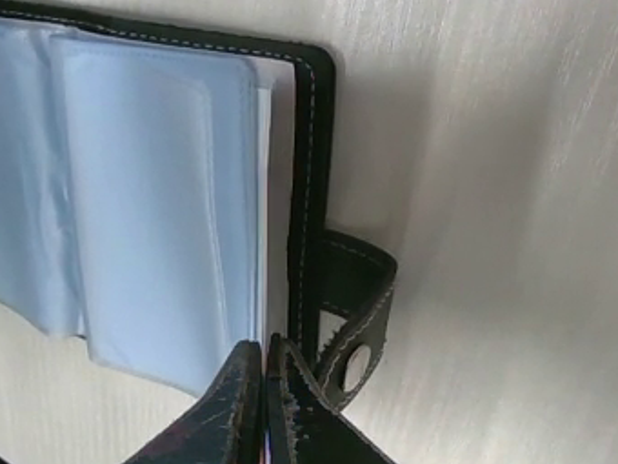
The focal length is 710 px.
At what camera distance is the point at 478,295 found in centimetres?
15.2

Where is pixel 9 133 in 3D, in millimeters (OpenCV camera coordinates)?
(-85, -28, 199)

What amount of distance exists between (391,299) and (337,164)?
3.2 centimetres

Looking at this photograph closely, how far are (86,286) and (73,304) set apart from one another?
0.066 ft

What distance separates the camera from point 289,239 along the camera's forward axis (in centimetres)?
16.3

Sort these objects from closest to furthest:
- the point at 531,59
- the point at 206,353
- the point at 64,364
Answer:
1. the point at 531,59
2. the point at 206,353
3. the point at 64,364

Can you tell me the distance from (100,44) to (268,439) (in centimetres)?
10.9

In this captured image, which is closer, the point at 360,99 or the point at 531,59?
the point at 531,59

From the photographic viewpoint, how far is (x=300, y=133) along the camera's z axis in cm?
15.3

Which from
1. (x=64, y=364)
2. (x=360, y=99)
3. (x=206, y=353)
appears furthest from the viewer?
(x=64, y=364)

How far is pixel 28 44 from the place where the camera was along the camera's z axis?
183 millimetres

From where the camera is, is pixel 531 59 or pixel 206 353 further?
pixel 206 353

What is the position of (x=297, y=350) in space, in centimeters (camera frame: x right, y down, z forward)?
(-0.2, 2.3, 13.6)

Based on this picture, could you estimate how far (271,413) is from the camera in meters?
0.10

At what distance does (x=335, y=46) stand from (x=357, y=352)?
65mm

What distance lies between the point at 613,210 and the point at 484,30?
0.04 m

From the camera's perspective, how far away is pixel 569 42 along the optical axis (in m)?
0.12

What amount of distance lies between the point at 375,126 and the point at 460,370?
5.8cm

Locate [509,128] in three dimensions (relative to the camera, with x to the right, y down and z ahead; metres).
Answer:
(0.038, -0.019, 0.135)

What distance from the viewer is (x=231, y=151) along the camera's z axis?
15.7cm

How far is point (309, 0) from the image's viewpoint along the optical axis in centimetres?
14.7

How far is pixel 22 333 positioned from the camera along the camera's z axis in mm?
253

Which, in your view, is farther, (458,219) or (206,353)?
(206,353)
